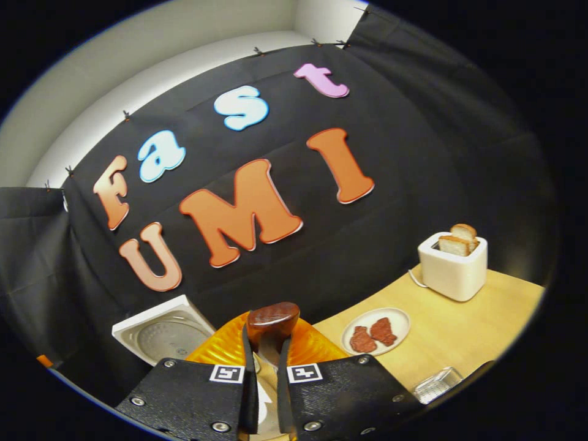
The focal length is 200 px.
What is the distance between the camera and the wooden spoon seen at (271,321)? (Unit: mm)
Approximately 82 mm

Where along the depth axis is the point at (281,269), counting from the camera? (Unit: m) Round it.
Approximately 0.68 m

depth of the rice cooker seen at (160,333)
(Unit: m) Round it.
Approximately 0.29 m

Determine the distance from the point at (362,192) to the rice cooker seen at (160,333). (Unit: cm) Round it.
Approximately 78 cm

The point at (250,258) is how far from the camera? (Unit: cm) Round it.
Approximately 67 cm

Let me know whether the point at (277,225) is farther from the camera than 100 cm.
No

